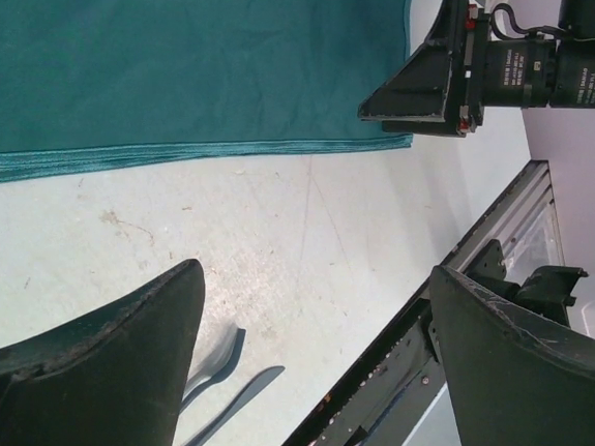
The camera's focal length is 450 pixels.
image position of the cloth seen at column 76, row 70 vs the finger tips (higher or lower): Higher.
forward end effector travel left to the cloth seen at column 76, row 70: 17.4 cm.
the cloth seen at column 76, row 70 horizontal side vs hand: Left.
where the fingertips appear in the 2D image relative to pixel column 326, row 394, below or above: Above.
